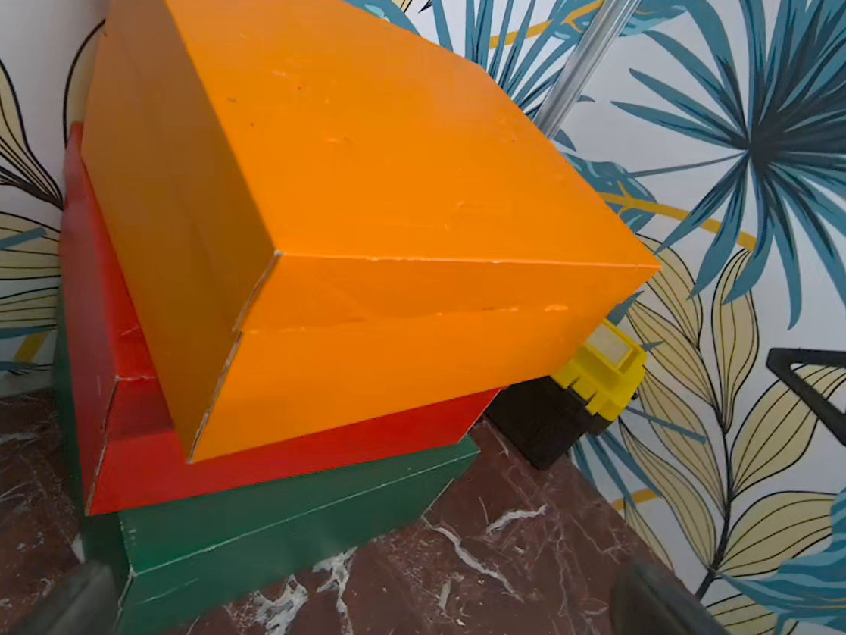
Q1. For the fingers to point straight at the orange shoebox at (373, 258), how much horizontal and vertical travel is needed? Use inches.
A1. Right: 0.2 inches, up: 0.5 inches.

Q2. How far would the fingers have to move in a straight line to touch the dark green shoebox at (196, 551)? Use inches.
A2. 10.6 inches.

Q3. tcp to the red shoebox at (135, 466) along the approach axis, how far
Use inches.
A3. 6.1 inches.

Q4. How far should I advance the hand so its fingertips are level with the orange shoebox at (373, 258)? Use inches.
A4. 4.3 inches.

